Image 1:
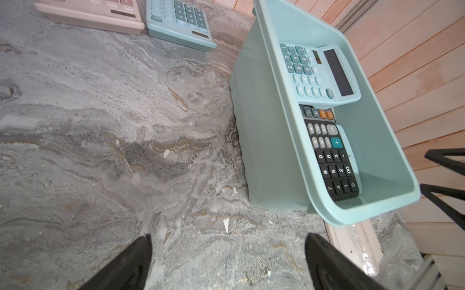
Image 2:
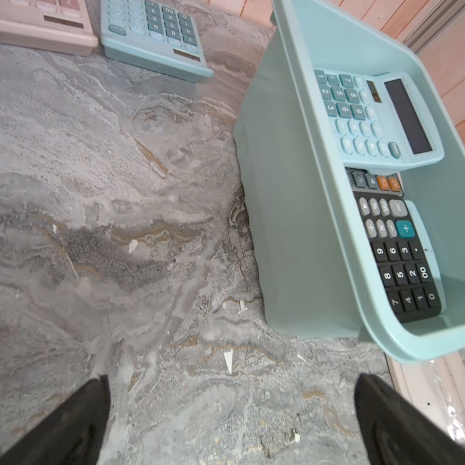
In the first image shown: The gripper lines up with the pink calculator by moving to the left.
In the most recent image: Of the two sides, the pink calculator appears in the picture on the left.
